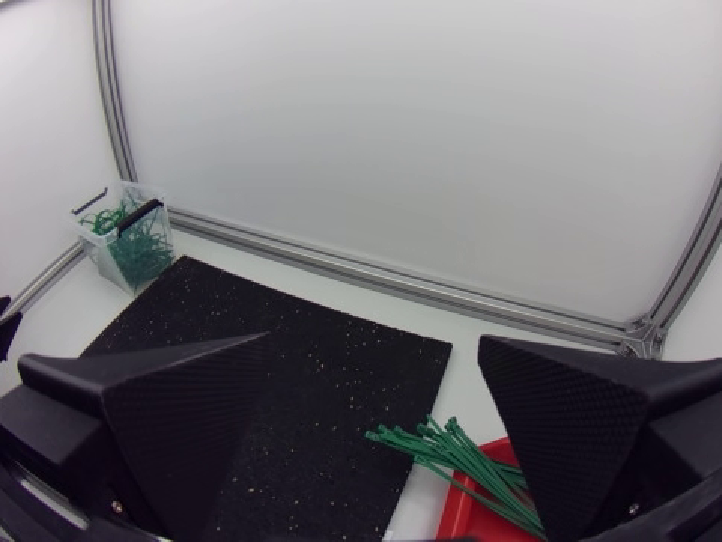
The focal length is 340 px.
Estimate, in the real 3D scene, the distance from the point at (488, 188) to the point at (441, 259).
about 16.2 centimetres
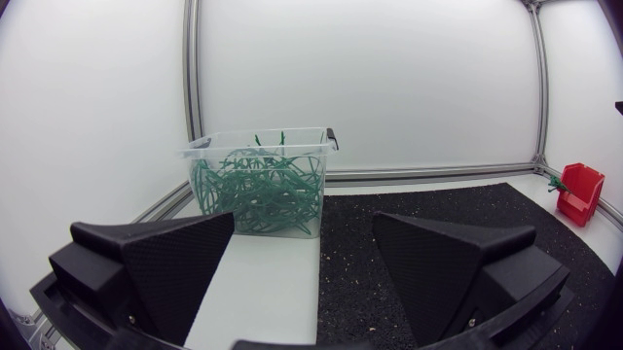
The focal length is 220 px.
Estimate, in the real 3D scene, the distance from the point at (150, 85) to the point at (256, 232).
about 41.8 centimetres
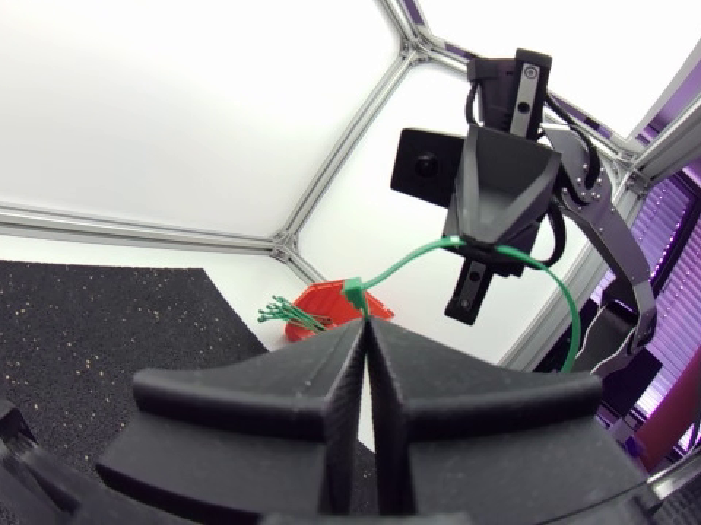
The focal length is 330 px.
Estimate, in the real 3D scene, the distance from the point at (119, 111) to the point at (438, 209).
about 75.5 centimetres
